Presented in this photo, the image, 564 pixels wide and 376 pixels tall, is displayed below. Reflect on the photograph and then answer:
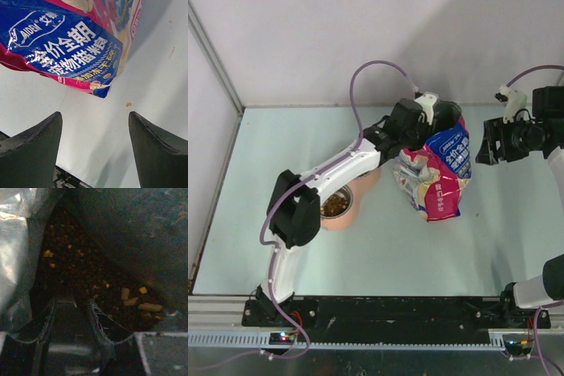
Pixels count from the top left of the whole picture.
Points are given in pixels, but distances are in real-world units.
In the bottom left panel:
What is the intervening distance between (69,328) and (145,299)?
144 mm

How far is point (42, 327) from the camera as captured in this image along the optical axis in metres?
0.090

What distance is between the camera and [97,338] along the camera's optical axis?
9.6 centimetres

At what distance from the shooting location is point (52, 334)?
9.2 cm

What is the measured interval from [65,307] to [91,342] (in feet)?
0.163

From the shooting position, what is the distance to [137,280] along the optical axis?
0.227 m

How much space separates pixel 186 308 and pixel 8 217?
0.186 metres

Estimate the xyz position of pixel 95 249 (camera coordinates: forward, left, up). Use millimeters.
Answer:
(225, -1, 43)

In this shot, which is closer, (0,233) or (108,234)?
(0,233)

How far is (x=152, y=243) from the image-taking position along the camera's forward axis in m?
0.143

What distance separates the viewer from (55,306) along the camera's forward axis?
13.3 cm

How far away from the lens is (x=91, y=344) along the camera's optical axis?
8.9cm

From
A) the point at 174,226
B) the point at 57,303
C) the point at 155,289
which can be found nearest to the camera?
the point at 174,226

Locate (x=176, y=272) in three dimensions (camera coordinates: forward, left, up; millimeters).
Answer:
(156, -72, 8)

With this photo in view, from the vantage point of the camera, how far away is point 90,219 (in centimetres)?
18.7

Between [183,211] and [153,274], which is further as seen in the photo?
[153,274]

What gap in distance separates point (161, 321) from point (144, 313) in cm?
2.2
